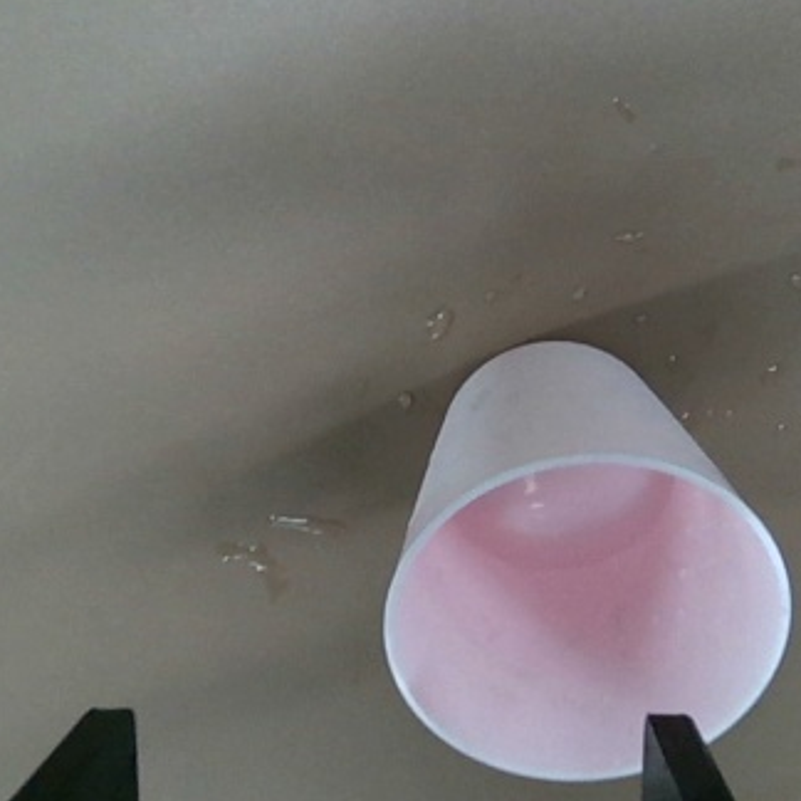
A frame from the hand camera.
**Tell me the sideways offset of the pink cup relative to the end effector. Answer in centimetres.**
5.2 centimeters to the right

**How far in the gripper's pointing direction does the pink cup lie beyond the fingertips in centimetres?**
approx. 7.5 centimeters

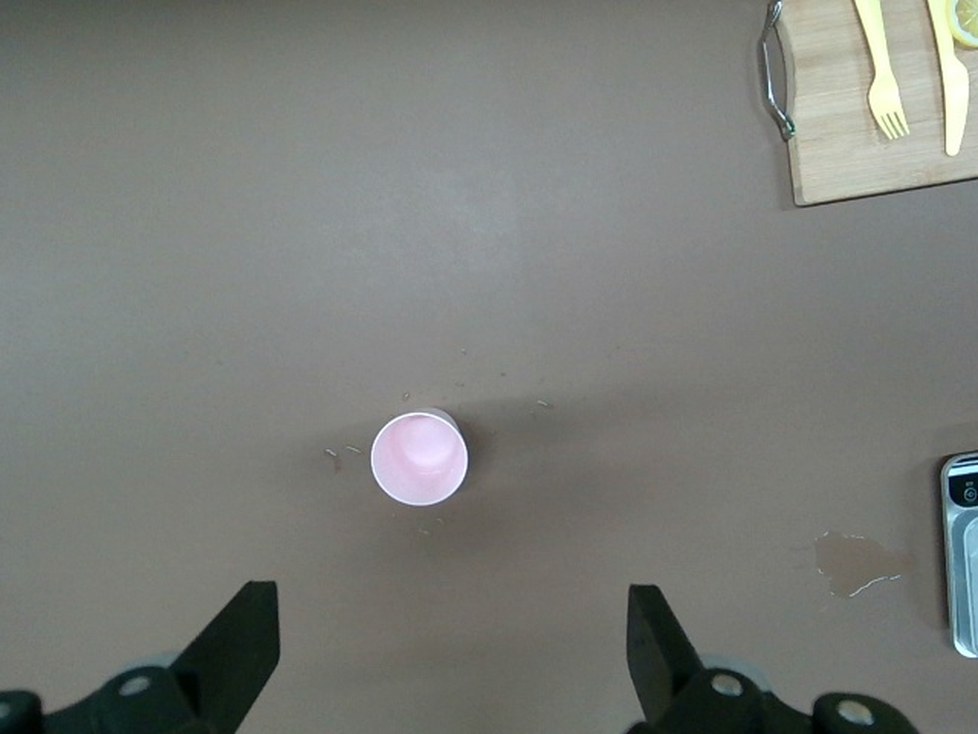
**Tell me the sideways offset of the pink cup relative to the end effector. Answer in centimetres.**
5.9 centimeters to the left

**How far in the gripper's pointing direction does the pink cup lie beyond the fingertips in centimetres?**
approx. 38.0 centimeters

